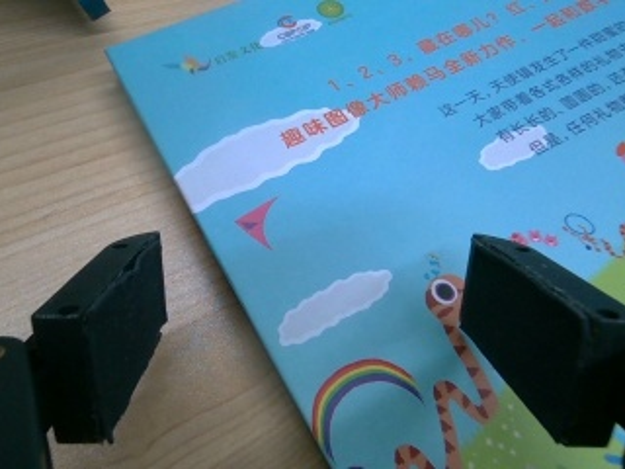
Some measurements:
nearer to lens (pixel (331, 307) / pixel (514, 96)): pixel (331, 307)
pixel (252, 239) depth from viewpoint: 11.3 cm
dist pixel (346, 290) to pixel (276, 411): 3.5 cm
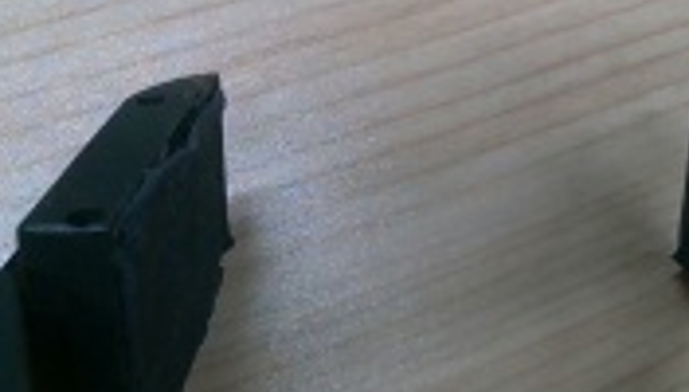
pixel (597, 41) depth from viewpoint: 12.1 cm
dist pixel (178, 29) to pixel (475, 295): 5.6 cm
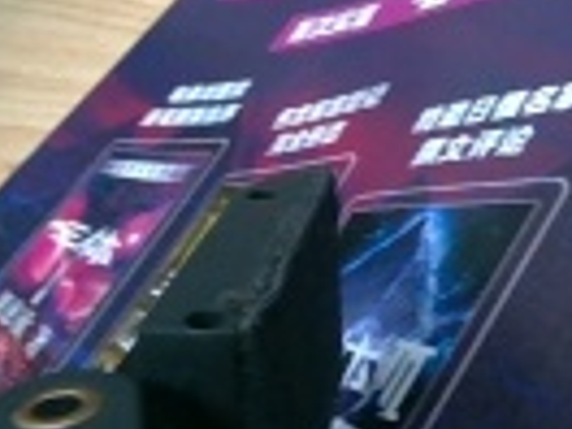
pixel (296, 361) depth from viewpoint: 8.7 cm
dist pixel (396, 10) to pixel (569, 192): 8.5 cm
